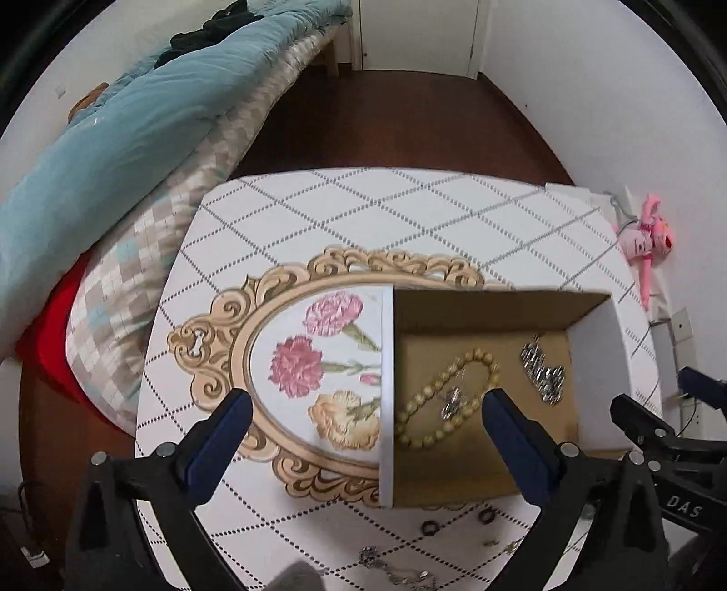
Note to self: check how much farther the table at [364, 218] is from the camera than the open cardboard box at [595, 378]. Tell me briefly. 4.1 inches farther.
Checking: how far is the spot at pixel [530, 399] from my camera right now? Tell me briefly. Roughly 7.4 inches.
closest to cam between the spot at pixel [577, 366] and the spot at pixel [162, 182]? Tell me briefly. The spot at pixel [577, 366] is closer.
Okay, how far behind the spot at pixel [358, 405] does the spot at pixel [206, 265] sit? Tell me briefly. It's 2.2 inches farther away.
